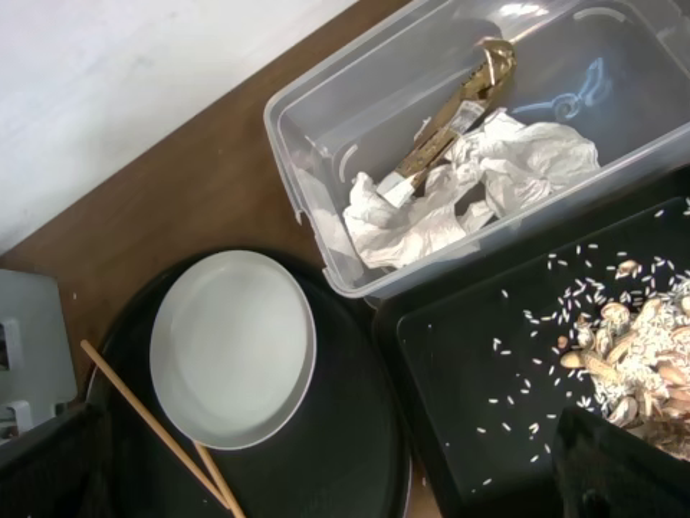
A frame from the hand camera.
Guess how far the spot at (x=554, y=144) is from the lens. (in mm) The camera is 380 millimeters from the spot at (x=554, y=144).
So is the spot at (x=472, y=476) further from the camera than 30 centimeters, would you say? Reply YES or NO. YES
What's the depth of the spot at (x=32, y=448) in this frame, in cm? Roughly 7.0 centimeters from the viewpoint.
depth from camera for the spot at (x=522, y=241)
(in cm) Approximately 36.5 centimeters.
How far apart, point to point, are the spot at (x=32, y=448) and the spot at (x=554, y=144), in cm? My estimate is 39.7 centimeters.
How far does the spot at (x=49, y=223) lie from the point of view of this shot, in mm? I'd say 604 millimeters.
